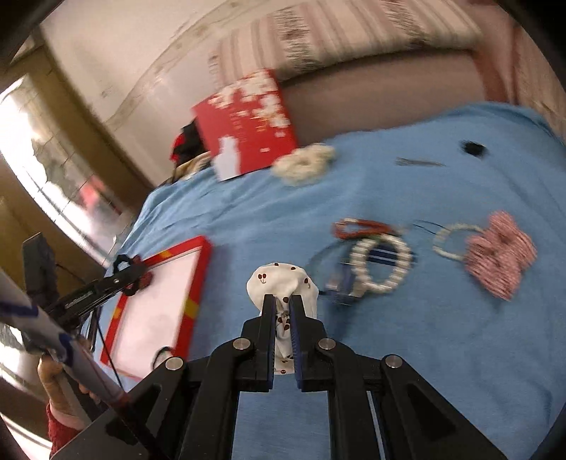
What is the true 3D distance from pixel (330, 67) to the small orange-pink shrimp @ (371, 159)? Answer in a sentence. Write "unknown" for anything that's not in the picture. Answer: unknown
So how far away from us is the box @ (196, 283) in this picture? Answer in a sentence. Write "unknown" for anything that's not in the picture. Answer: The camera is 31.4cm from the box @ (196, 283).
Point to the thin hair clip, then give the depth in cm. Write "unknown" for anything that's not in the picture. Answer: (419, 162), 28.0cm
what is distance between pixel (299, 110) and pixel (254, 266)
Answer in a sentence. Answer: It's about 41.4cm.
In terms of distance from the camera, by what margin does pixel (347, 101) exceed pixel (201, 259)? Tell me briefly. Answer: by 7.6cm
